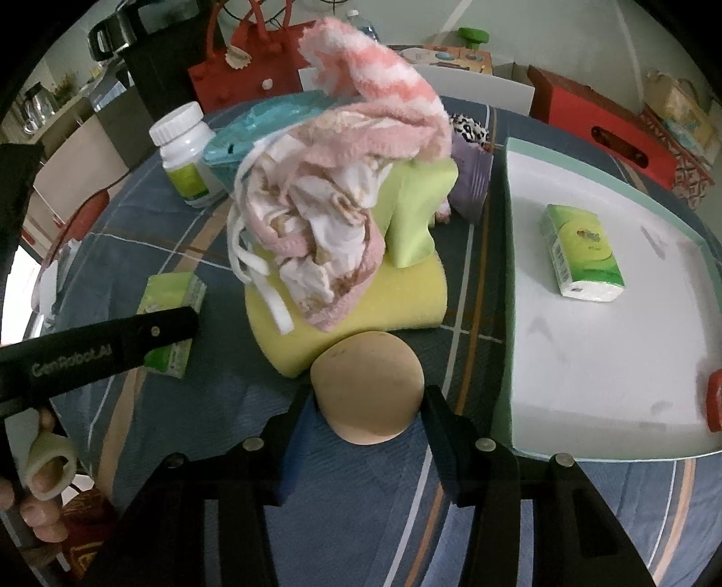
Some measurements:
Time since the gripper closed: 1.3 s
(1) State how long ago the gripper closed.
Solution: 1.3 s ago
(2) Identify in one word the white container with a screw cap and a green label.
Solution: Bottle
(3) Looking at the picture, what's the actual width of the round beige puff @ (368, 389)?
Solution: 4.8 cm
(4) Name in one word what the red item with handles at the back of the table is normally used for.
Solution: Carrying
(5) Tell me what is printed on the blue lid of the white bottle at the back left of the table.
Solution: The bottle's lid is white, not blue.
